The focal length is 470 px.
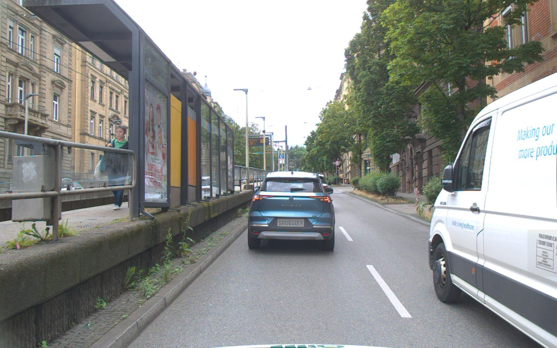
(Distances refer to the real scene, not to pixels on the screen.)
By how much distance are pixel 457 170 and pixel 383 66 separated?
2096cm

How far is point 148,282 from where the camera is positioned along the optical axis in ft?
18.9

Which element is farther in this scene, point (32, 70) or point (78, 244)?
point (32, 70)

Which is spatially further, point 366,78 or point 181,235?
point 366,78

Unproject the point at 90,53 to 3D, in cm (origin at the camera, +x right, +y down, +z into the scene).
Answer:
(-352, -205, 856)

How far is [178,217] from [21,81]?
113 ft

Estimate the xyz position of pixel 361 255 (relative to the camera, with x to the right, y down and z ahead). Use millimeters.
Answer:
(1513, 1551, 9030)

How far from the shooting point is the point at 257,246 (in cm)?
906

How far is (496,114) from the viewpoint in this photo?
4.65 metres

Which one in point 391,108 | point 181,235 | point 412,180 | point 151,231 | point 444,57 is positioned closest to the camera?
point 151,231

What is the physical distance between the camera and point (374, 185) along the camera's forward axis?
27487 millimetres

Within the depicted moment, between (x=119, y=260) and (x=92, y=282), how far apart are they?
545 millimetres

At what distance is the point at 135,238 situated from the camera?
5.51 m

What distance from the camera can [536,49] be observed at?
12.8 m

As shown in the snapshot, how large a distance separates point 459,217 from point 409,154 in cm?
2869

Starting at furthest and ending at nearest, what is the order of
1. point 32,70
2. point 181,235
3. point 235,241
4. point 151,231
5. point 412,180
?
point 32,70, point 412,180, point 235,241, point 181,235, point 151,231

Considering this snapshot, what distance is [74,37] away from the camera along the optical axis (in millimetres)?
7856

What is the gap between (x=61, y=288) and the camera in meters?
3.79

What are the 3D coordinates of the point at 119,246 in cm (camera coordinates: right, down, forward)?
(-174, 76, 496)

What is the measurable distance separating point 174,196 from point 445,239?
14.8 feet

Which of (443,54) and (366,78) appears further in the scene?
(366,78)

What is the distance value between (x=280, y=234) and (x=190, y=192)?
1.99 meters

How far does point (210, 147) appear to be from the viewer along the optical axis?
11.6 metres
